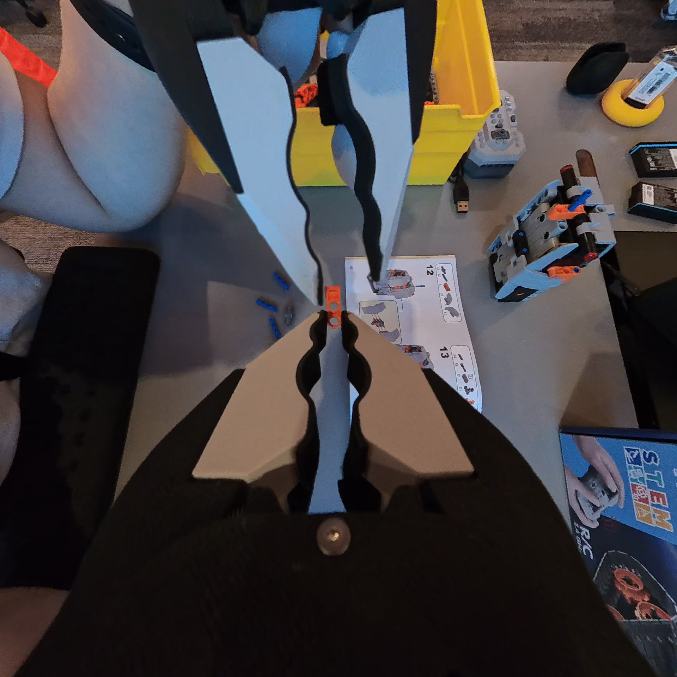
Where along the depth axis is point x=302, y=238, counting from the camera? 4.8in.
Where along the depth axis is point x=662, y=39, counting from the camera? 55.2in.
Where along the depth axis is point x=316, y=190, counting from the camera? 13.6in.
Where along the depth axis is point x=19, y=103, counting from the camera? 8.4in.
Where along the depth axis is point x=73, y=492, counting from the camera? 9.6in.
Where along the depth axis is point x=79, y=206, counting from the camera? 10.5in.
